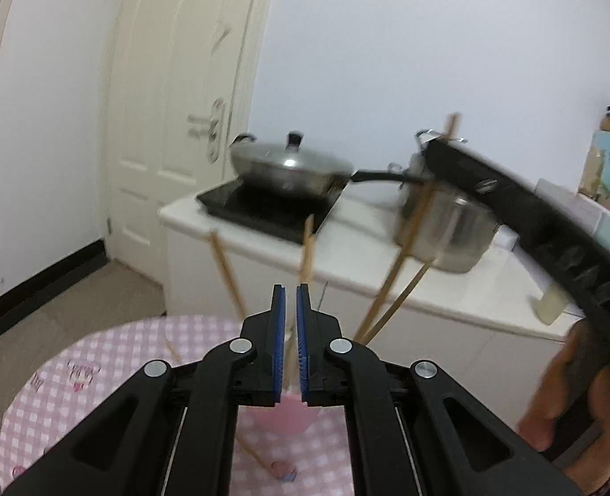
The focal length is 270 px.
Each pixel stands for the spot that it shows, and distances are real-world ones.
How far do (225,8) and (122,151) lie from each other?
0.868m

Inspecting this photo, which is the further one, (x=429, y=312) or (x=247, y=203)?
(x=247, y=203)

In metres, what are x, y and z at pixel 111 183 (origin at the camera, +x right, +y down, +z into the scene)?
(-1.082, -0.343, 1.232)

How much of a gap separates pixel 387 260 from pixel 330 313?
171 mm

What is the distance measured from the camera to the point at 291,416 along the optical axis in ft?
0.800

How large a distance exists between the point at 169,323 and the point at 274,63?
0.859 m

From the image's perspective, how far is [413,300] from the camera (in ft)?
1.547

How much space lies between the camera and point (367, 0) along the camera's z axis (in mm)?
608

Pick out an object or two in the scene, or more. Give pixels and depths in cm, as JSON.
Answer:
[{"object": "cup", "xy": [289, 414], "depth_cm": 24.2}]

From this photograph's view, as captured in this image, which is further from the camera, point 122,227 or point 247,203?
point 122,227

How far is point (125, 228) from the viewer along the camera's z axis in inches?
52.64

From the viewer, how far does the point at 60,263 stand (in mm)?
1124

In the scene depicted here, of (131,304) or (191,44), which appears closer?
(191,44)

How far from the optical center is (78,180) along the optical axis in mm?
1115

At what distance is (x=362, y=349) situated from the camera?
0.080 metres

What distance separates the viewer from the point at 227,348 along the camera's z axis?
0.079 m

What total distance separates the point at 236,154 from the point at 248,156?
4.2 cm

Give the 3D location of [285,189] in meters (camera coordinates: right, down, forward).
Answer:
(-0.043, -0.127, 0.590)
